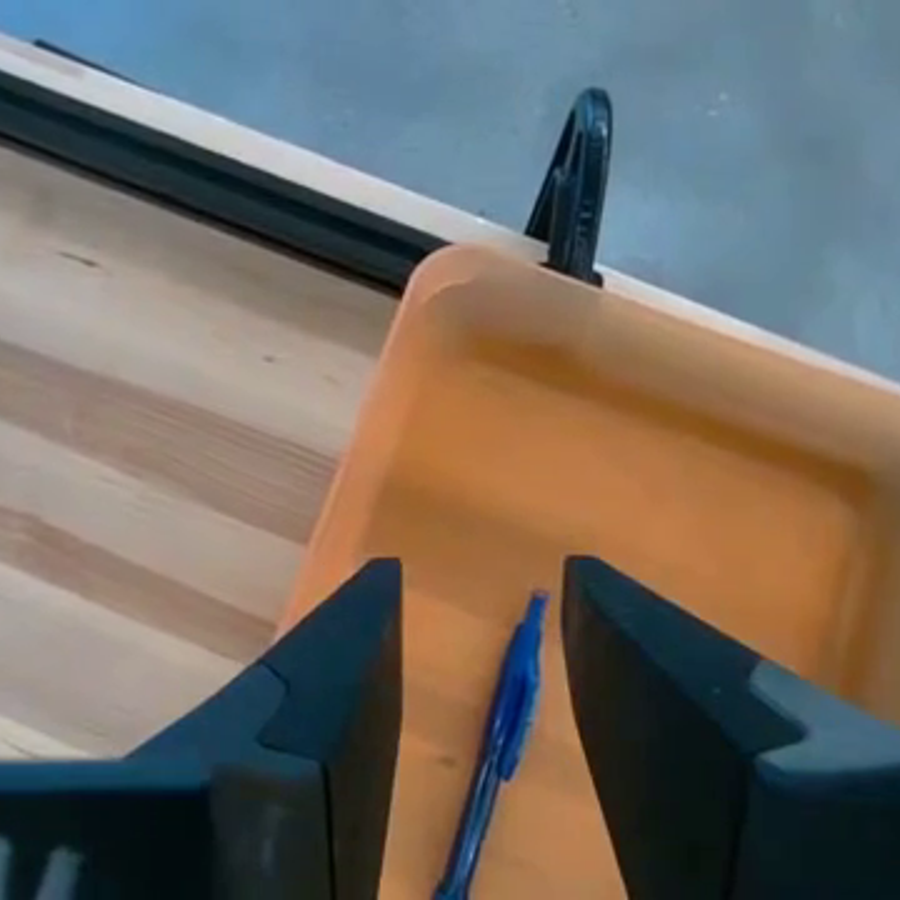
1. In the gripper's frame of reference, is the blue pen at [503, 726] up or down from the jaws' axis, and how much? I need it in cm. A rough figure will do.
12 cm down
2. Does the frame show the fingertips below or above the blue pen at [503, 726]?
above
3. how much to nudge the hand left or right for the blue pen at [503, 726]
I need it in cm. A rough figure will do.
2 cm to the right
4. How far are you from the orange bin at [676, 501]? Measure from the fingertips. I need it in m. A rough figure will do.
0.20 m
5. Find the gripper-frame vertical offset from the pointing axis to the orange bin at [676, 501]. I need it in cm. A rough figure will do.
6 cm down
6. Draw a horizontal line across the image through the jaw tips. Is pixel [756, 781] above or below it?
below
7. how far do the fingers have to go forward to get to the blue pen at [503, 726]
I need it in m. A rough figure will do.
0.12 m
